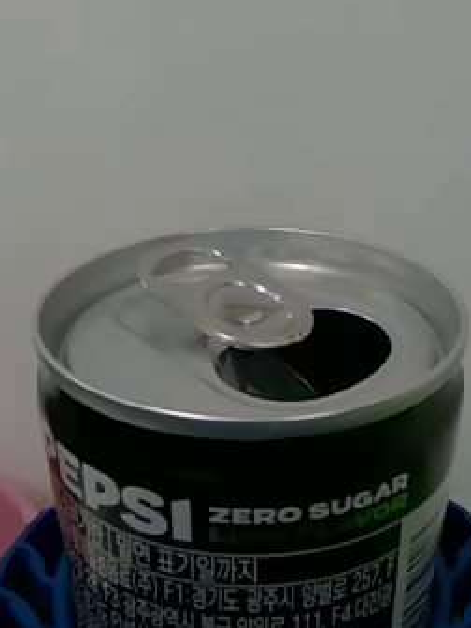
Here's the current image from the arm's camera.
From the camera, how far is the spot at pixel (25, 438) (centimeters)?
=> Depth: 30.3 centimeters.
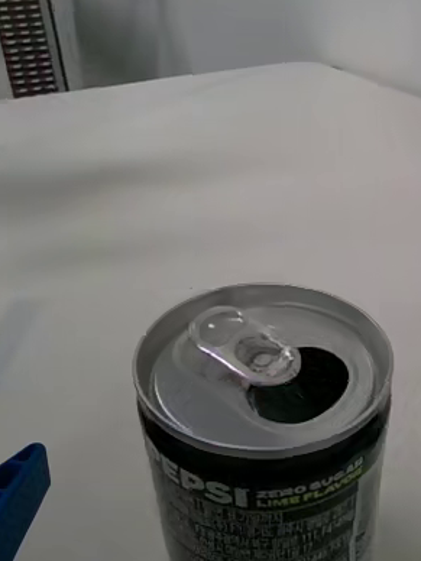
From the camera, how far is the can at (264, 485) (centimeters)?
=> Depth: 9.6 centimeters.
